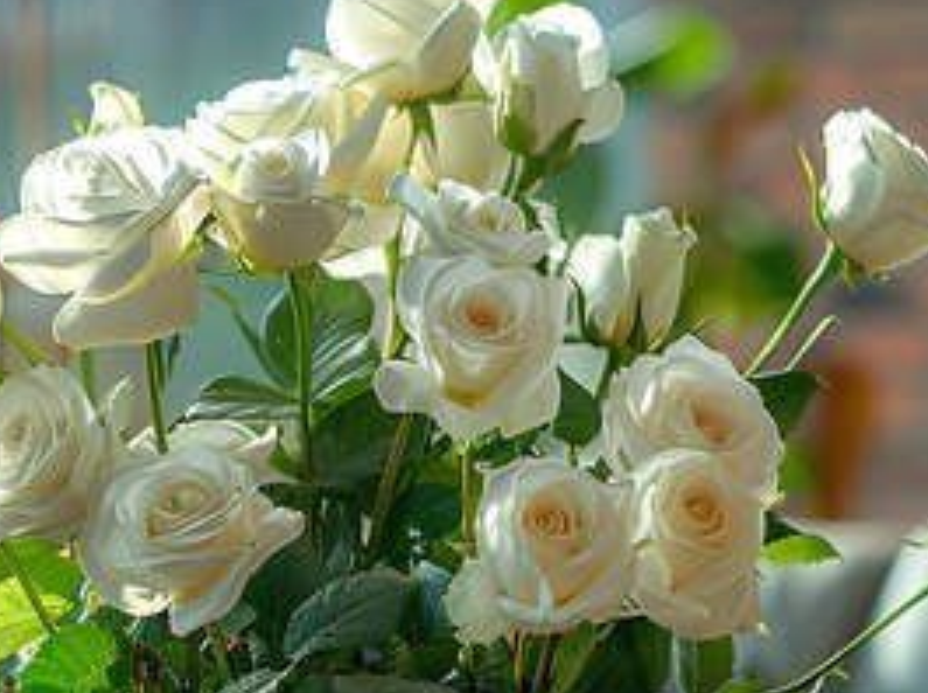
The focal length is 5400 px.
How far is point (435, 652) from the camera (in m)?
1.752
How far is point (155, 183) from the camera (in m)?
1.704
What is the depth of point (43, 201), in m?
1.711
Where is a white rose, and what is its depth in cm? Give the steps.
Position in the image: (110, 236)
Opposite edges: (103, 344), (120, 127)
Size in pixels = √((120 − 103)² + (344 − 127)²) = 218 px
True size ≈ 6.9 cm
Depth = focal length × true size ÷ size in pixels = 5400 × 6.9 ÷ 218 = 170.9 cm
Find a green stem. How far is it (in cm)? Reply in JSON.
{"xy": [810, 673], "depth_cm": 179.5}
